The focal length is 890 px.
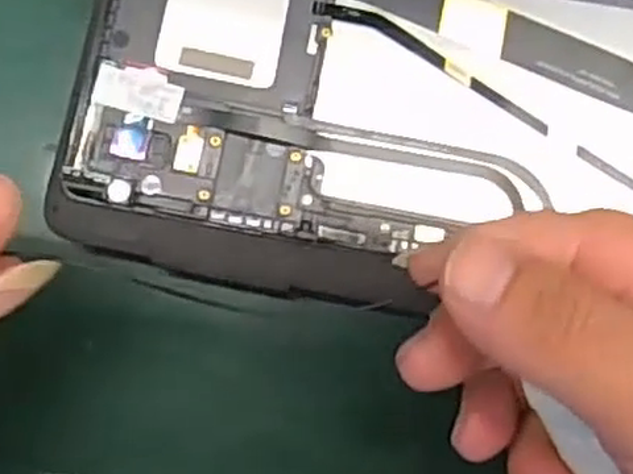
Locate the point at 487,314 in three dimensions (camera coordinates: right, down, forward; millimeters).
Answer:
(33, 14, 169)

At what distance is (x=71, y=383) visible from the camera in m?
0.26

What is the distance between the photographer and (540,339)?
6.47 inches

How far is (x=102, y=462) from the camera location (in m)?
0.26

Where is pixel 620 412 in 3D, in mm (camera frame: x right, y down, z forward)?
(56, 32, 161)

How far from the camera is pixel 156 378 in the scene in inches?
10.39

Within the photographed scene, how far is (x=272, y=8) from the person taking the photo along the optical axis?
0.24 meters

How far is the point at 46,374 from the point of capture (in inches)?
10.33

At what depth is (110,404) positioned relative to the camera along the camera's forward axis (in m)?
0.26

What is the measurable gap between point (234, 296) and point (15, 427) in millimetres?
70

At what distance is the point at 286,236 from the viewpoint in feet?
0.79

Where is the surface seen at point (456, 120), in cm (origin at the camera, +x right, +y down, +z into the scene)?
(3.9, -3.2, 24.1)

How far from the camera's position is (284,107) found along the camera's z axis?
23.8cm
